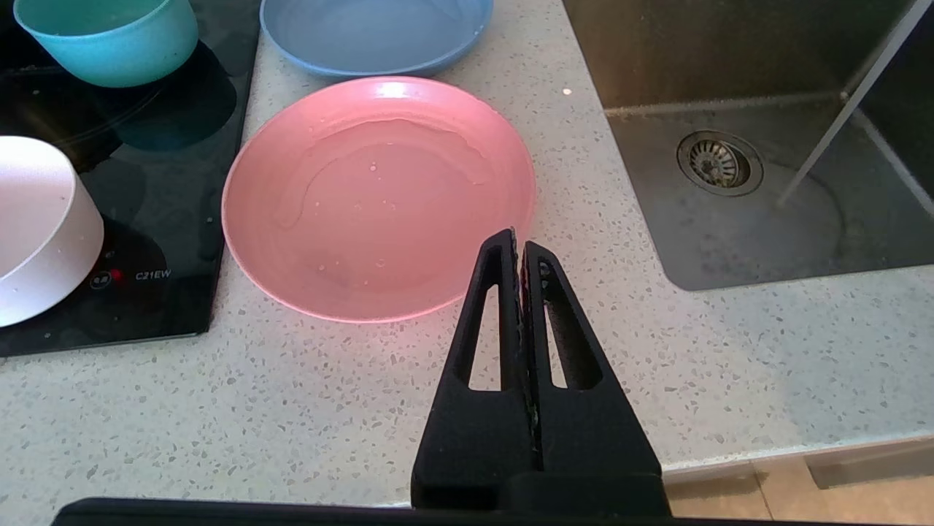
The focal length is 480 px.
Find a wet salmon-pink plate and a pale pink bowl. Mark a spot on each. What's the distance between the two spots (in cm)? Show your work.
Wet salmon-pink plate: pixel (379, 197), depth ≈ 33.2 cm
Pale pink bowl: pixel (37, 227), depth ≈ 31.0 cm
Offset in the image plane ≈ 22.5 cm
Depth offset = 33.2 - 31.0 = 2.2 cm
Straight-line distance = sqrt(offset in the image plane^2 + depth offset^2) = sqrt(22.5^2 + 2.2^2) = 22.6 cm
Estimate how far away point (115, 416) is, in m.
0.257
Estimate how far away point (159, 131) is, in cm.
36.4
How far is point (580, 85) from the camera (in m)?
0.396
